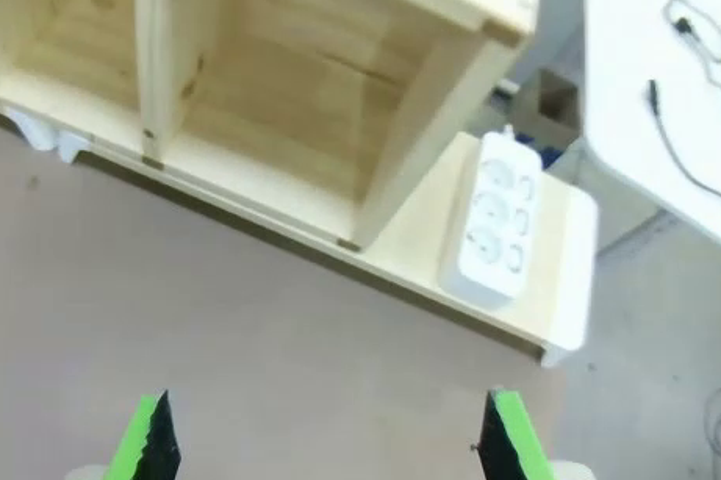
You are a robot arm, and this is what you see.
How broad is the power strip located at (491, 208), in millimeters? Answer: I'd put it at 84 mm.
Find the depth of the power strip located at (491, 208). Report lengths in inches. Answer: Somewhere near 20.5 in.
